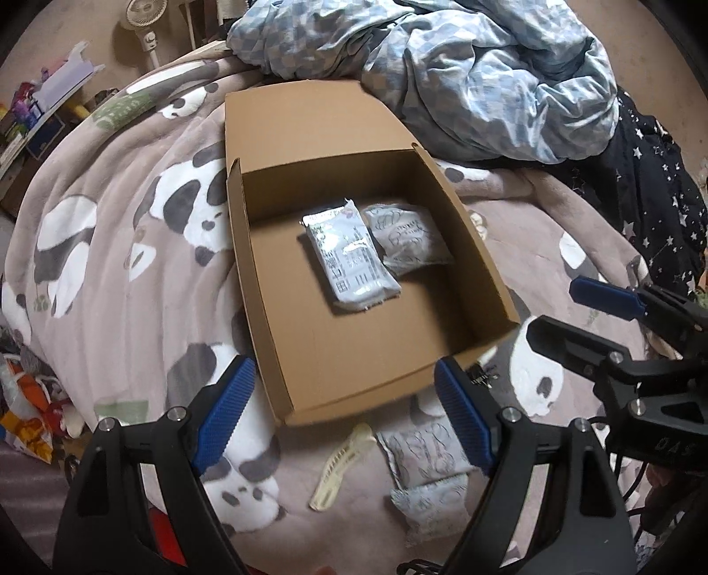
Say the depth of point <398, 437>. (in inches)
Depth: 10.0 inches.
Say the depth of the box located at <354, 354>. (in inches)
Depth: 11.0 inches.
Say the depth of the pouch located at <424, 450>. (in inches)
Depth: 9.1 inches.
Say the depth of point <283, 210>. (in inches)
Depth: 12.8 inches.
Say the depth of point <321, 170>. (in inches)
Depth: 11.3 inches.
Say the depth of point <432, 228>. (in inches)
Depth: 11.6 inches.
